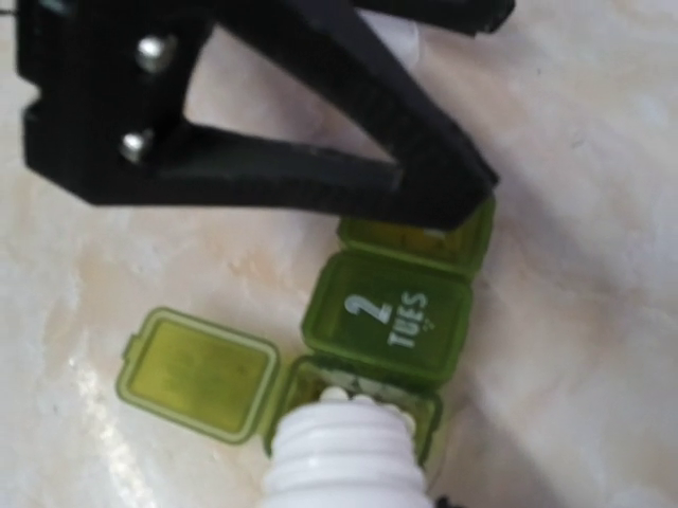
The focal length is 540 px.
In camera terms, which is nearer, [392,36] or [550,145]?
[550,145]

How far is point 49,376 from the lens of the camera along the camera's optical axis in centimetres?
16.5

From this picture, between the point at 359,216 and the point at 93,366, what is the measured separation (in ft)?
0.368

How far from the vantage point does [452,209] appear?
0.099 m

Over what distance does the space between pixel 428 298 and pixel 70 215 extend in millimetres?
141

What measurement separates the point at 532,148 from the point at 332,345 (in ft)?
0.340

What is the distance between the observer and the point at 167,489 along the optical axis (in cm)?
14.5

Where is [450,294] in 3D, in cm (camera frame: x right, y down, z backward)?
(3.0, 1.0, -13.6)

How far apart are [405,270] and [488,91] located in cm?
9.4

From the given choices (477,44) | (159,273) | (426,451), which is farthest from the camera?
(477,44)

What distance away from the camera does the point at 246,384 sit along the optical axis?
0.136m

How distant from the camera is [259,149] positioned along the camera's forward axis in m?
0.103

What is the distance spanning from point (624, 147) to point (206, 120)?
0.158 metres

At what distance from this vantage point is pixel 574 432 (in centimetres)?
13.8

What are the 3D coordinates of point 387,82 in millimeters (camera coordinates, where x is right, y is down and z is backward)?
(8, -26, -80)

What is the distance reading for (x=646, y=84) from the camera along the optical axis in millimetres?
189

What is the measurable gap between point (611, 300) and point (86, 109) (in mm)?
149

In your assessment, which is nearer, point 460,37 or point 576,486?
point 576,486

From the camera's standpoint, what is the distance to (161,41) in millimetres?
75

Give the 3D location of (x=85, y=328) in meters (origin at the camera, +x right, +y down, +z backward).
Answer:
(-0.084, 0.025, -0.172)

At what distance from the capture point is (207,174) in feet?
0.322

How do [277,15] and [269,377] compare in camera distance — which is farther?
[269,377]

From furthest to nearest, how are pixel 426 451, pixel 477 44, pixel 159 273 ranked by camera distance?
pixel 477 44, pixel 159 273, pixel 426 451
